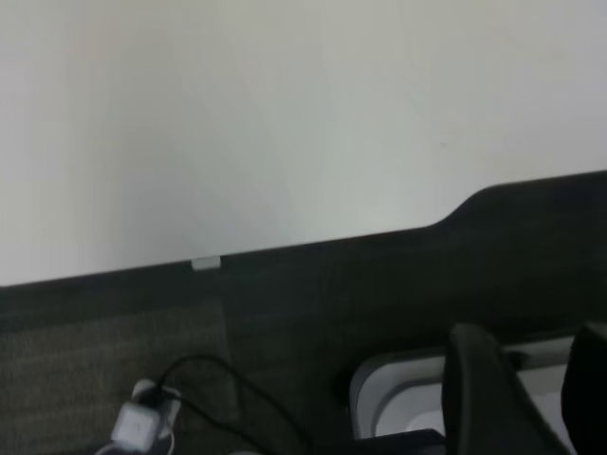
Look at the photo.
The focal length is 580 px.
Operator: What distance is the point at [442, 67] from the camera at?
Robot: 47.4 centimeters
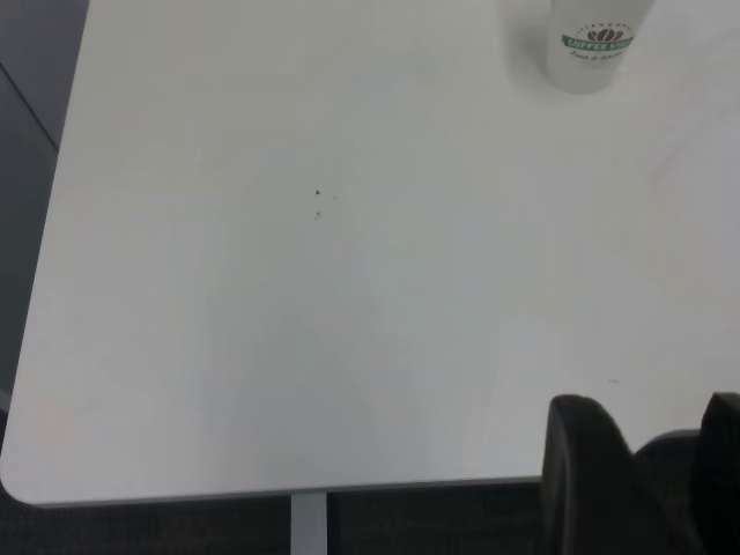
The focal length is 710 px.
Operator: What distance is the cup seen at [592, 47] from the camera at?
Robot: 55.2 centimeters
